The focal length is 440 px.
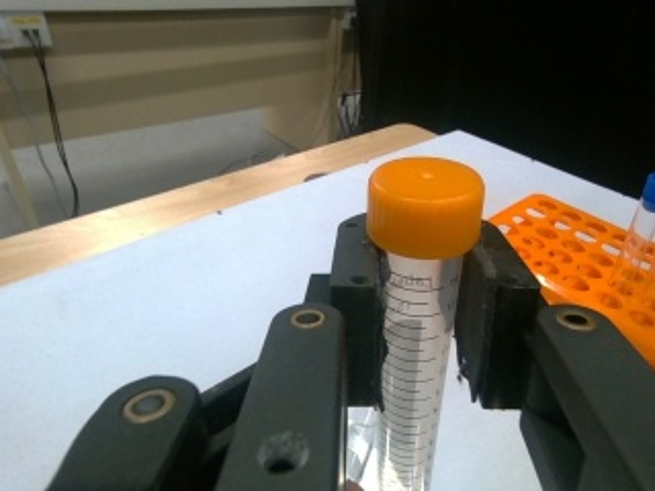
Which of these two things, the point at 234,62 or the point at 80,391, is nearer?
the point at 80,391

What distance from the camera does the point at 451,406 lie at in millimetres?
265

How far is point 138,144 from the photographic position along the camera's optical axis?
2.08 m

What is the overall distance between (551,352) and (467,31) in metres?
1.42

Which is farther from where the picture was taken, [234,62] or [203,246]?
[234,62]

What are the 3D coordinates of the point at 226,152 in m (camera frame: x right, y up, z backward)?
(-0.454, 0.424, -2.059)

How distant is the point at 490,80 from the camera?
1257 millimetres

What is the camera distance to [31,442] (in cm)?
24.4

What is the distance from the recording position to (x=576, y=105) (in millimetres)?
1072

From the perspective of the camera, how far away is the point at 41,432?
249mm

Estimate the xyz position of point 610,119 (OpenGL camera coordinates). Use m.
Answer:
(0.689, 0.307, -1.014)

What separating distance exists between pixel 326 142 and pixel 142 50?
781mm

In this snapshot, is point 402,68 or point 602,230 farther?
point 402,68

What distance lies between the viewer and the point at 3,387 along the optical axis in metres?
0.27

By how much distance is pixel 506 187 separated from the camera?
503 mm

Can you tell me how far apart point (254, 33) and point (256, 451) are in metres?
1.72

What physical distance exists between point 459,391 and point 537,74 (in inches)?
44.39

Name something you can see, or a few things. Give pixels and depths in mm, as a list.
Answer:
- tube (424,338): 98 mm
- orange cap (424,207): 83 mm
